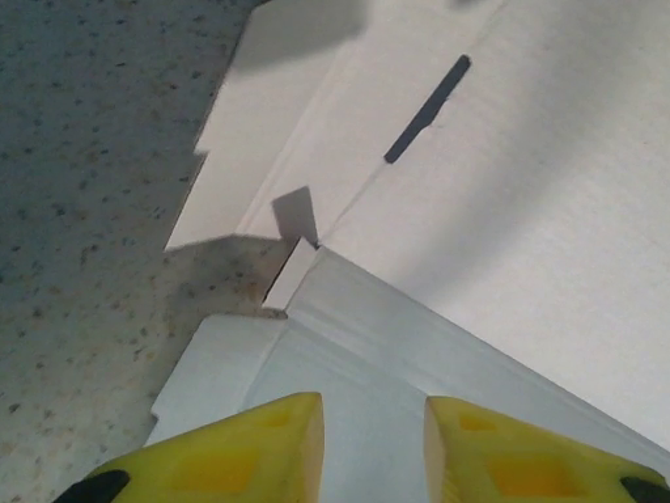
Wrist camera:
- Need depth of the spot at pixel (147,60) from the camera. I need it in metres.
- about 0.176 metres
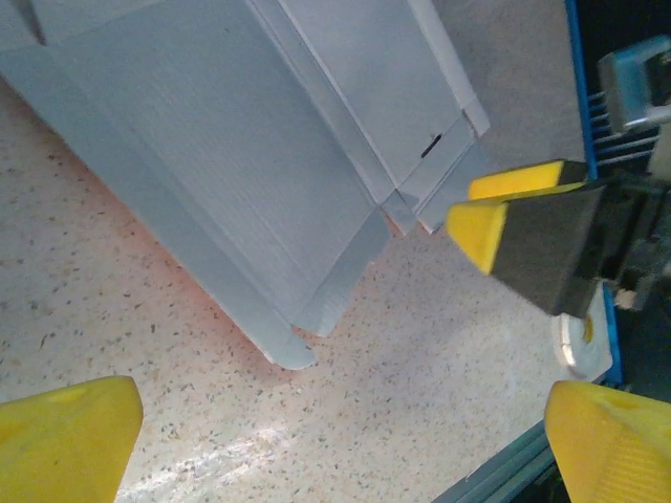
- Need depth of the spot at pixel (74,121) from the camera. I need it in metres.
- about 0.202 metres
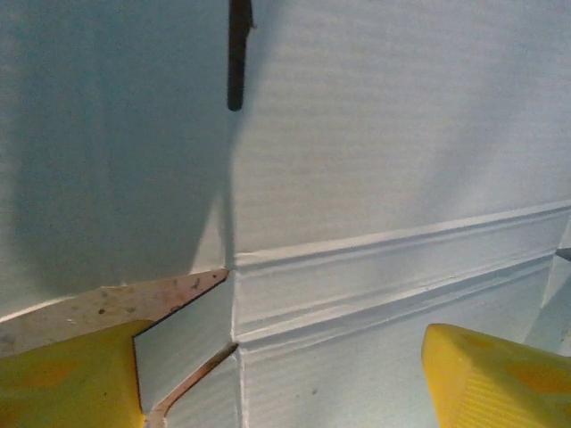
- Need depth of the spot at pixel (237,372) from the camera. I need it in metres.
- about 0.114 metres
